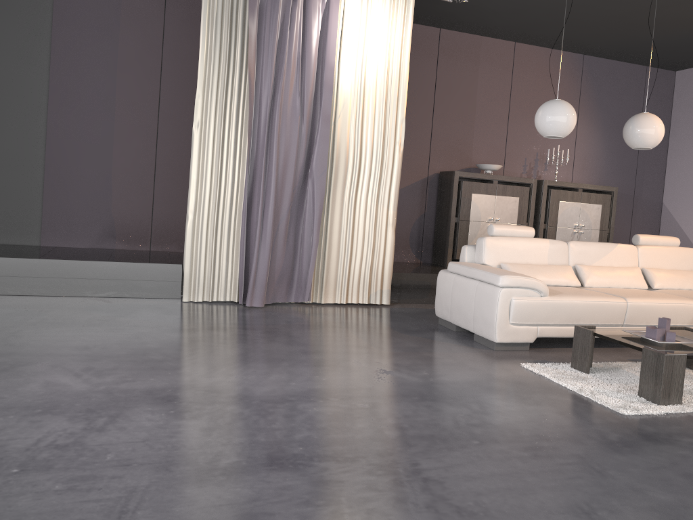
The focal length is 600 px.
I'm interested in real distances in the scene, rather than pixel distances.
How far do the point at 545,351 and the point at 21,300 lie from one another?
155 inches

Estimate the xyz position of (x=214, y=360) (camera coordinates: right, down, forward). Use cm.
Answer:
(-74, 73, 337)

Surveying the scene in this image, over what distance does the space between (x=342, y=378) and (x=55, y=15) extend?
15.0 ft

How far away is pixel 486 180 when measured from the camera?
6869 mm

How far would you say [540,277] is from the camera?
474 centimetres

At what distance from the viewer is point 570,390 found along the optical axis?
10.9 feet

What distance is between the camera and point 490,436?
2.55 m

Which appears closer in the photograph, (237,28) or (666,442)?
(666,442)

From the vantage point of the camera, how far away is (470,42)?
6.98 metres

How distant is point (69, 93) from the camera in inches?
225

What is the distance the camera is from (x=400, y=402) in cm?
290

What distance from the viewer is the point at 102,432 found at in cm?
228

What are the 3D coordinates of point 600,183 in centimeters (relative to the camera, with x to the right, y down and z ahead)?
(326, -61, 770)

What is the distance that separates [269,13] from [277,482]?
156 inches

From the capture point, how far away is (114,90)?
5826 millimetres

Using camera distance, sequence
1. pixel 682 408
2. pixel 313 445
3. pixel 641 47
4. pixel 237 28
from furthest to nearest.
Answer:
pixel 641 47, pixel 237 28, pixel 682 408, pixel 313 445

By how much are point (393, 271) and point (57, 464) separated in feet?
13.7

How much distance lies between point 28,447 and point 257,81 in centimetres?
353

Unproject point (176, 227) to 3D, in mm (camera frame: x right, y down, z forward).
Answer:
(-1724, -26, 6097)

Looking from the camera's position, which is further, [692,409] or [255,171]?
[255,171]

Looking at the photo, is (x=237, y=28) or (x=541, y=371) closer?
(x=541, y=371)

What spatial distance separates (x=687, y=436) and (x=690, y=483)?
0.57m

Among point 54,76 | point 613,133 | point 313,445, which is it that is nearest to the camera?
point 313,445
